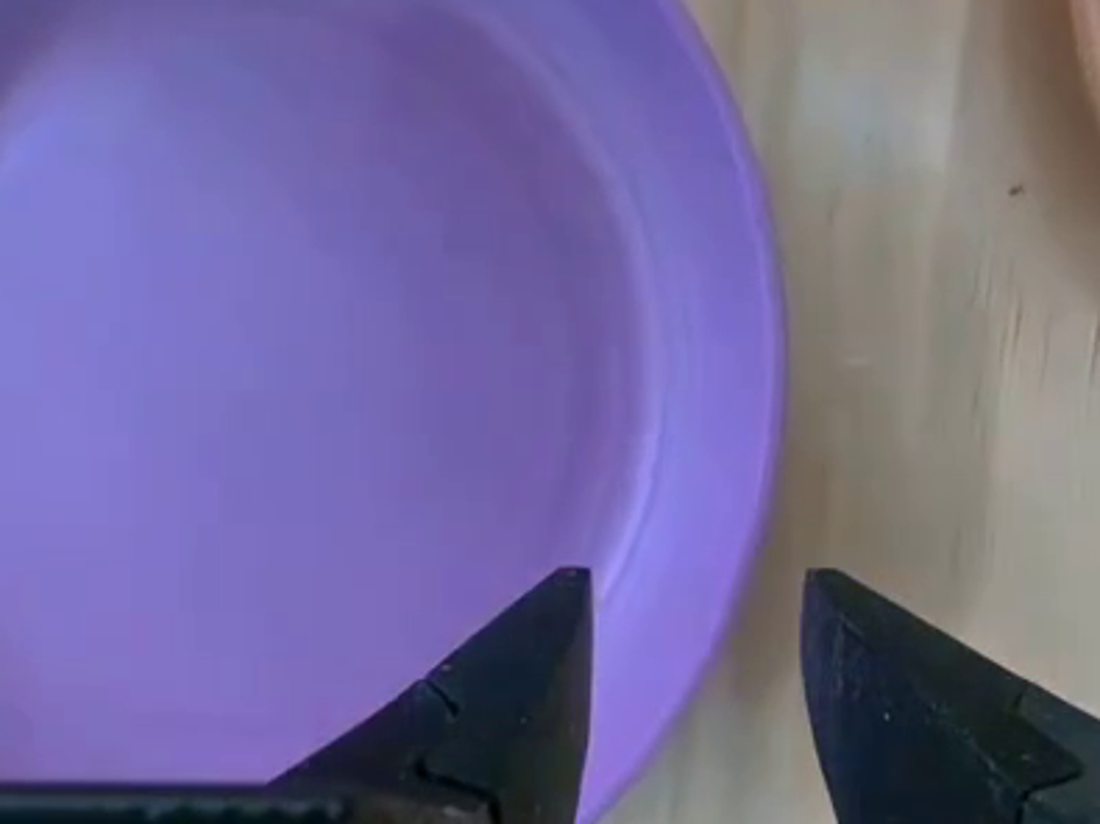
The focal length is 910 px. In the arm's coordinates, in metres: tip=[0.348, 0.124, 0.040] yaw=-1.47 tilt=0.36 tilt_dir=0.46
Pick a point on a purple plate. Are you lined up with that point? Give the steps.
Purple plate: at (260, 296)
Where the gripper would land: (719, 574)
Error right in the picture ≈ -0.083 m
Error up in the picture ≈ 0.048 m
Picture right, in the arm's axes = (cos(yaw), sin(yaw)) = (cos(-1.47), sin(-1.47)) = (0.101, -0.995)
Picture up, in the arm's axes = (-sin(yaw), cos(yaw)) = (0.995, 0.101)
Move = error right * picture right + error up * picture up = -0.083 * (0.101, -0.995) + 0.048 * (0.995, 0.101) = (0.039, 0.087) m
New position = tip + move = (0.348, 0.124) + (0.039, 0.087) = (0.387, 0.211) m
Length of the move = sqrt(0.039^2 + 0.087^2) = 0.095 m
Lined up (within 0.02 m)? 0.095 >= 0.02, so no
